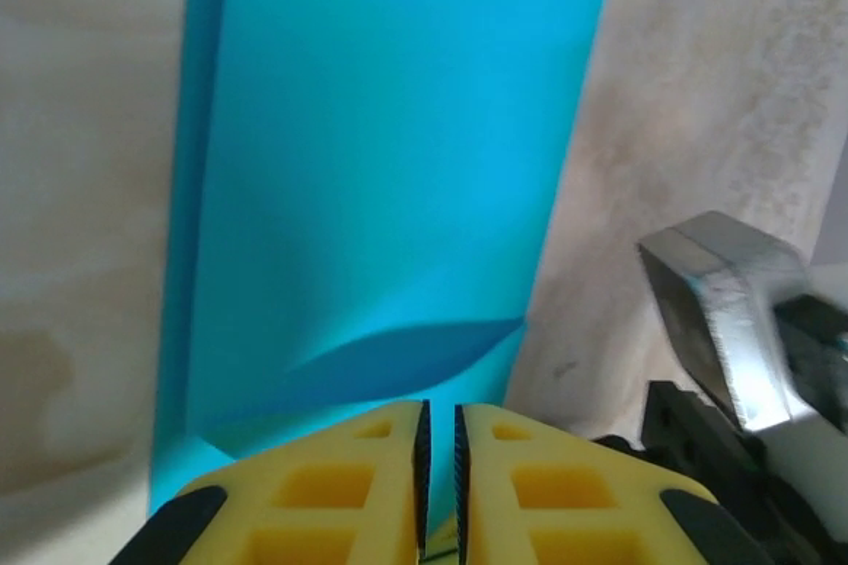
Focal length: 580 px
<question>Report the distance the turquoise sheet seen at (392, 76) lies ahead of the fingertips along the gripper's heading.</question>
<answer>3.2 centimeters.</answer>
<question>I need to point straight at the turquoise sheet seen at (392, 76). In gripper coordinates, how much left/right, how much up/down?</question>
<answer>0.9 centimeters left, 5.0 centimeters up.</answer>
